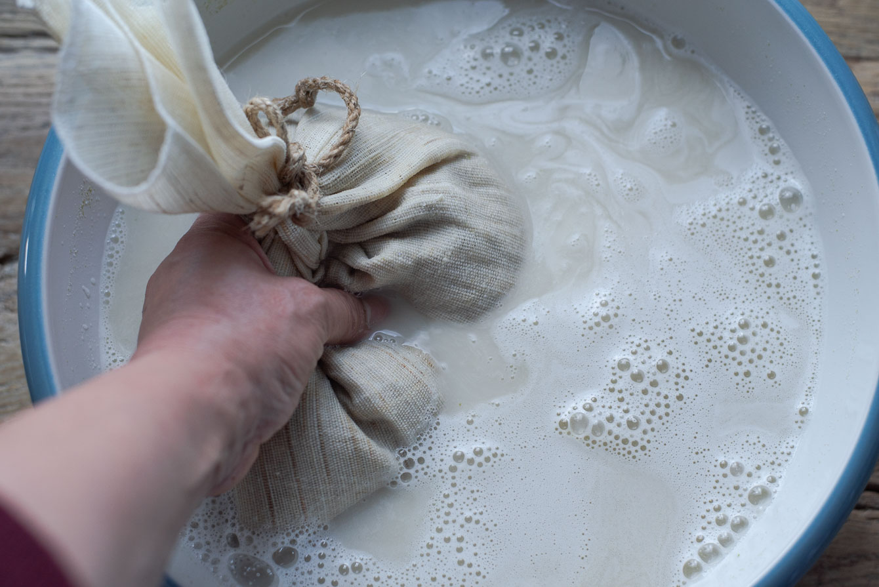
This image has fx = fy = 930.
the knot in cord z-depth (mm): 416
